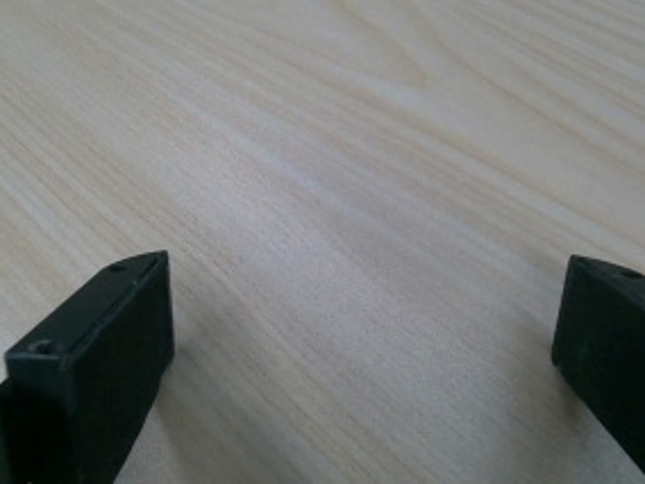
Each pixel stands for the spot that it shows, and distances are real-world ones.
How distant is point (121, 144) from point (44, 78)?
37 mm

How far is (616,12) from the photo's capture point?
0.159 m

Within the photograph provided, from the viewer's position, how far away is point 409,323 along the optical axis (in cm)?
10.8

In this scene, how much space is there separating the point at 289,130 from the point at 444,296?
6.0 centimetres

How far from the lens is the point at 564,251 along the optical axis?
0.117 m

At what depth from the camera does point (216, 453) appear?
0.309 feet

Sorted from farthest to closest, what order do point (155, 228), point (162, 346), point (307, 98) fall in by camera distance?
point (307, 98) > point (155, 228) > point (162, 346)

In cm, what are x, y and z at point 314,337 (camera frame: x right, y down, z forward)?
(-0.2, 2.0, 10.6)

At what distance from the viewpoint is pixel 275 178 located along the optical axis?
0.125 meters

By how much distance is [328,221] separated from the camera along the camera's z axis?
120 mm

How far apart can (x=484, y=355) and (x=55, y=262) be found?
0.098 metres

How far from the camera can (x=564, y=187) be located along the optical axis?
0.126 metres

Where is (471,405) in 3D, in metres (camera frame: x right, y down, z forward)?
(0.030, 0.033, 0.099)

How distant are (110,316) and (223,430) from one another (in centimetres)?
4.5

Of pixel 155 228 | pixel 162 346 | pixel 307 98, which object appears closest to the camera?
pixel 162 346

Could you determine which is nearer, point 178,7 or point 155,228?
point 155,228

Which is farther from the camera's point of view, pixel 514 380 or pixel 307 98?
pixel 307 98

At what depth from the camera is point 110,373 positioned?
0.061 m

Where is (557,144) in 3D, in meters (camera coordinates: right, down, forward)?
(0.063, -0.026, 0.133)

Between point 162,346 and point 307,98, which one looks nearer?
point 162,346

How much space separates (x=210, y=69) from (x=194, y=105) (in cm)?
1.5

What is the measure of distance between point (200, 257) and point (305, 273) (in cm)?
2.5

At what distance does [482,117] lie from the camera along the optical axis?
13.7cm
